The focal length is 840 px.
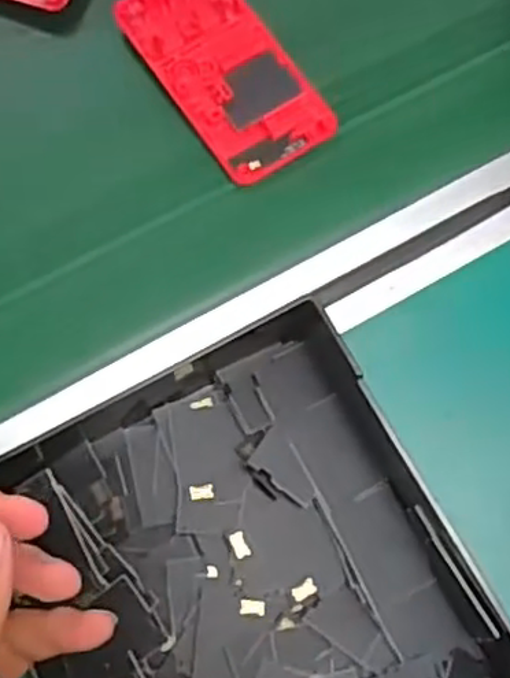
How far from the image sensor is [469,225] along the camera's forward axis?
414mm

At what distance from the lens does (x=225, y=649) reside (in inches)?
12.94

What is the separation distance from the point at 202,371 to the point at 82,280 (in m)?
0.080

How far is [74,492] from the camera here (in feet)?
1.131

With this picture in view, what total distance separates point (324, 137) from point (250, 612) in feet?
0.751

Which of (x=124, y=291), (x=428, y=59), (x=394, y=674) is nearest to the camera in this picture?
(x=394, y=674)

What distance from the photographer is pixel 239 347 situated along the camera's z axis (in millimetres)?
371

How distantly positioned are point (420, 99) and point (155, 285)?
165mm

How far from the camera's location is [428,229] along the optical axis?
0.412 metres

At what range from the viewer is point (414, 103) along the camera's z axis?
16.90 inches

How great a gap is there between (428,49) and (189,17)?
0.138 meters

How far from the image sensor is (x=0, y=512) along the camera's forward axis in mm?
245

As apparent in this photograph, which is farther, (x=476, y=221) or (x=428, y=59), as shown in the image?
(x=428, y=59)

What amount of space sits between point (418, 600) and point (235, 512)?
81 mm

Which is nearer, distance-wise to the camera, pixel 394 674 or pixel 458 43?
pixel 394 674

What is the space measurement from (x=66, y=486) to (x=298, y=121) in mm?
210

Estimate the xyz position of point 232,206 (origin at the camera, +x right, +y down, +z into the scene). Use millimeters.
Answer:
(-11, -65, 412)

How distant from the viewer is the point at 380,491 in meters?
0.350

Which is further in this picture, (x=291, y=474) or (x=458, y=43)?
(x=458, y=43)

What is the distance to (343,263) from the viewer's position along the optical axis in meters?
0.401

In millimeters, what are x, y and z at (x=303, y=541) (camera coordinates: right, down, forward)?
(20, 82, 342)

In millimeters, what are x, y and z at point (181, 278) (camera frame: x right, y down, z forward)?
(-36, -30, 415)

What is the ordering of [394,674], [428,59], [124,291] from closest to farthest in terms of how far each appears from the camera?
[394,674] → [124,291] → [428,59]
